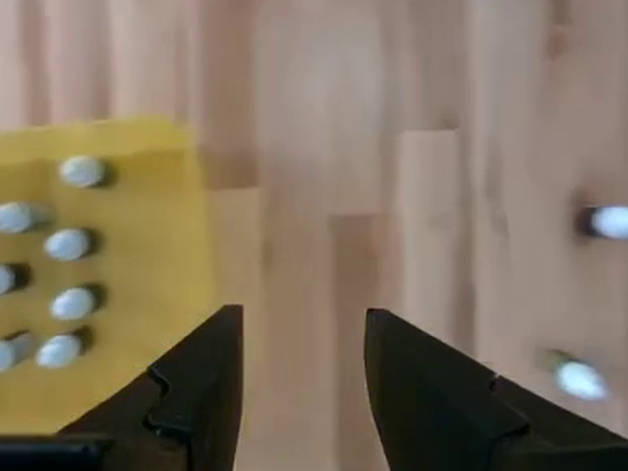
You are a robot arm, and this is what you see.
### How far from the point at [211, 277] is the point at [371, 60] (meters)? Number only.
0.167

### What depth does the camera see the point at [264, 233] at (meters)? Number only.
0.327

### What's the 3D distance the point at [122, 126] to the point at [281, 270] (meters)? Number only.
0.137

### Distance of the point at [211, 277] from camera < 0.5 m?
yes

### Has the point at [281, 270] got more than 0.2 m of space between it and the camera?
yes

### Estimate the camera's range to the point at [122, 126]. Measure in meters. Number only.
0.324

### Does the gap between the lens and the point at [371, 60] exceed 0.61 m?
no

### Estimate depth: the point at [182, 315]. Measure in meters. Number only.
0.328

